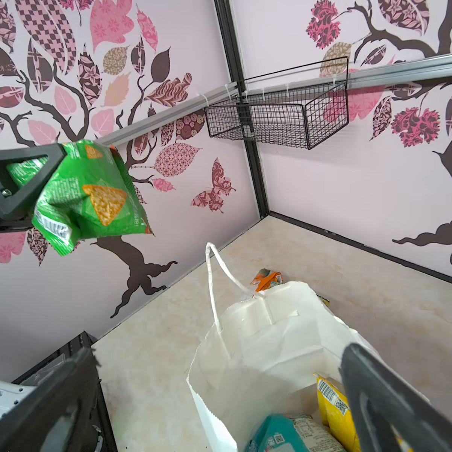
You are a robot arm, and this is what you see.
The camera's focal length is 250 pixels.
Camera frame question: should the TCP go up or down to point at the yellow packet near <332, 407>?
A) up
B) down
B) down
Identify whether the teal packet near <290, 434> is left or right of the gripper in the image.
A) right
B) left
A) right
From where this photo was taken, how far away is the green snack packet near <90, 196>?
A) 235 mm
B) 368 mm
A) 235 mm
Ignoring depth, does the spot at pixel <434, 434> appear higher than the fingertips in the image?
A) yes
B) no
B) no
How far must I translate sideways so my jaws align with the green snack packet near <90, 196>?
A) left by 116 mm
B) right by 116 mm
A) left by 116 mm
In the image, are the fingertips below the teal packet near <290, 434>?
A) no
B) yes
A) no
